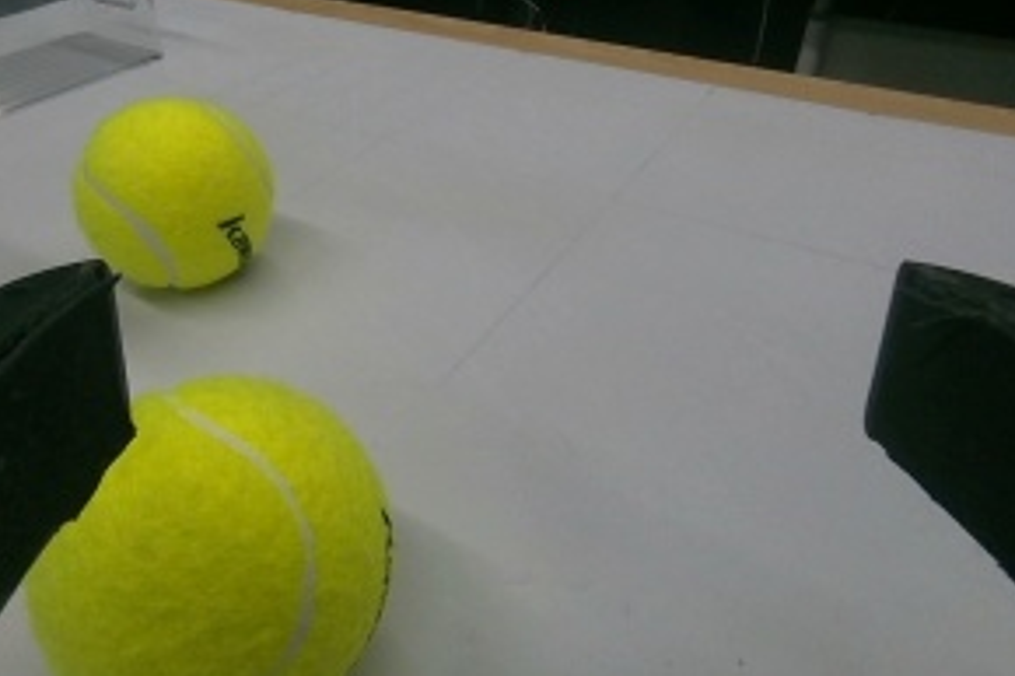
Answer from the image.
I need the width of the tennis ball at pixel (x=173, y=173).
Around 0.062 m across.

